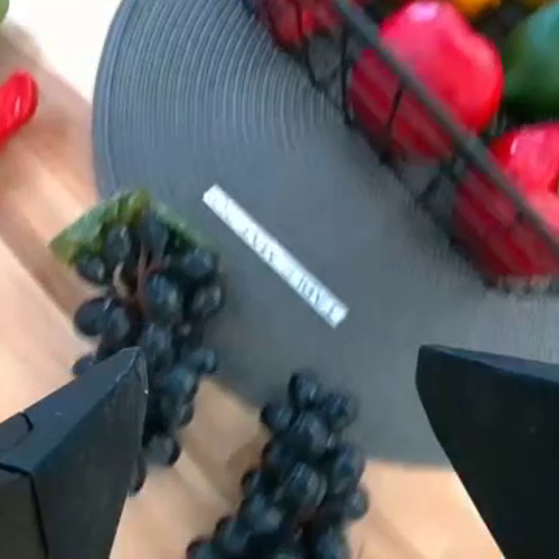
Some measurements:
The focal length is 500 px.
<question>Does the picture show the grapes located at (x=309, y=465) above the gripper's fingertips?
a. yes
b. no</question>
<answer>b</answer>
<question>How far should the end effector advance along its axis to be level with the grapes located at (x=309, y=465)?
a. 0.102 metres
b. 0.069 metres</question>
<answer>b</answer>
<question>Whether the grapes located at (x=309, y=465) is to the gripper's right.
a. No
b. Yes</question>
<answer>b</answer>
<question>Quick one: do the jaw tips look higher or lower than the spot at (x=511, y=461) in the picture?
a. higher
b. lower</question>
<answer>a</answer>
